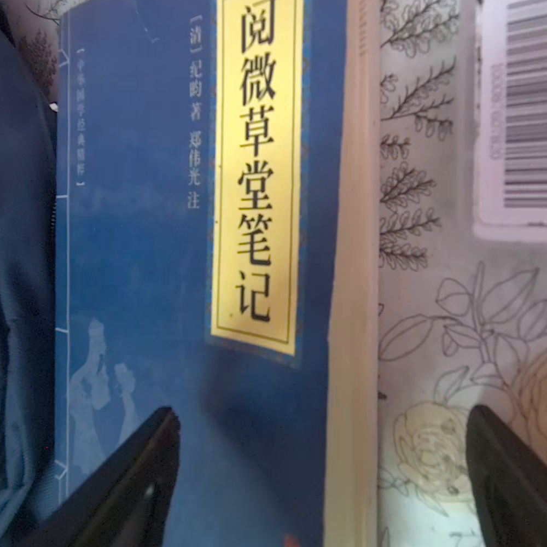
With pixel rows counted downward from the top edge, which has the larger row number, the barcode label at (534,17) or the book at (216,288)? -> the book
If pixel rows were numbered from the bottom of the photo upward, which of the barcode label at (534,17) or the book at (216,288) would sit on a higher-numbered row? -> the barcode label
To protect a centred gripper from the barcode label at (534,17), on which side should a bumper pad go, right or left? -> right
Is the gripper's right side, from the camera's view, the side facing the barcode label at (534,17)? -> yes
